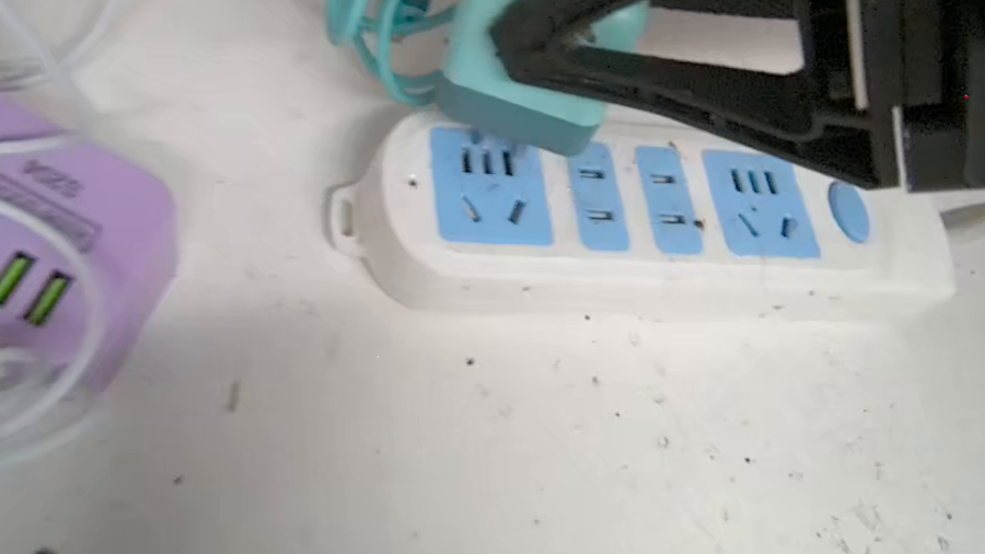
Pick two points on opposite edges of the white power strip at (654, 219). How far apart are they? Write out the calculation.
Actual size ~ 19.9 cm
Edge pixels: (329, 206), (943, 232)
Size in pixels = sqrt((943 - 329)**2 + (232 - 206)**2) = 615 px
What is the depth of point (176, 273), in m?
0.21
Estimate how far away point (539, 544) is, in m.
0.20
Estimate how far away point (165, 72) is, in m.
0.23
